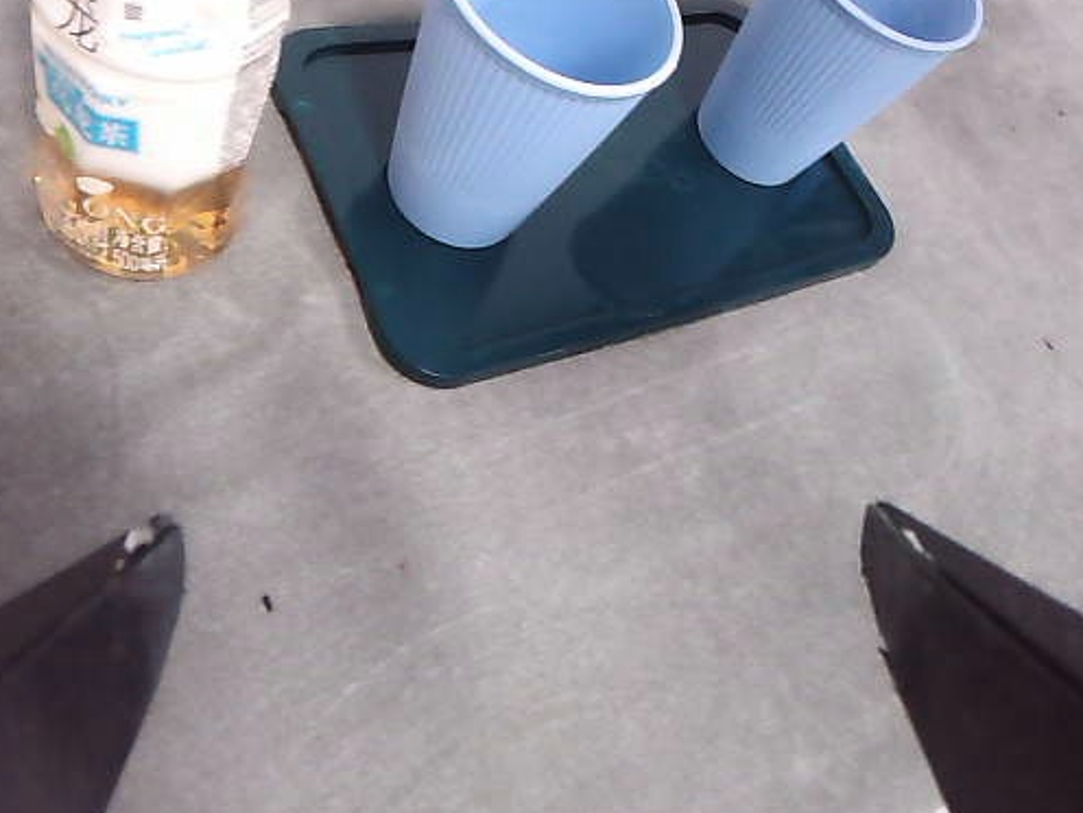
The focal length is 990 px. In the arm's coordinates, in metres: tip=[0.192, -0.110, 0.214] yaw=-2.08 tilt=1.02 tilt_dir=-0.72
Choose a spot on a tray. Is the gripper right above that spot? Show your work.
Tray: at (651, 243)
Spot straight below the gripper: (302, 807)
Gap right in the image ≈ 0.118 m
Gap up in the image ≈ 0.218 m
Image right, in the arm's axes = (cos(yaw), sin(yaw)) = (cos(-2.08), sin(-2.08)) = (-0.487, -0.873)
Image up, in the arm's axes = (-sin(yaw), cos(yaw)) = (0.873, -0.487)
Move = gap right * image right + gap up * image up = 0.118 * (-0.487, -0.873) + 0.218 * (0.873, -0.487) = (0.133, -0.209) m
Goal = tip + move = (0.192, -0.110) + (0.133, -0.209) = (0.325, -0.319) m
Length of the move = sqrt(0.133^2 + (-0.209)^2) = 0.248 m
Lined up (within 0.02 m)? 0.248 >= 0.02, so no
